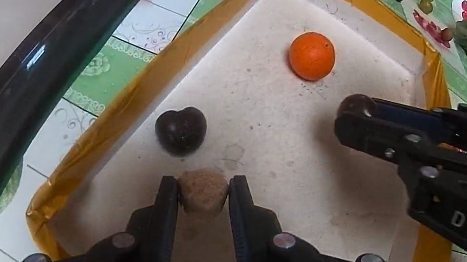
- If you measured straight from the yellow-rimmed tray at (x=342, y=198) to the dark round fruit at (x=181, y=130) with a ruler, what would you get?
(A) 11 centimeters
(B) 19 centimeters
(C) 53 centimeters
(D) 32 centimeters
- A
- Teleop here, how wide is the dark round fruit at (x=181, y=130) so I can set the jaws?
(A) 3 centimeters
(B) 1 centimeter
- A
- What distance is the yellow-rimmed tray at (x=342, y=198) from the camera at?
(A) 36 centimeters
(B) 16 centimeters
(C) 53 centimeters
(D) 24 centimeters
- B
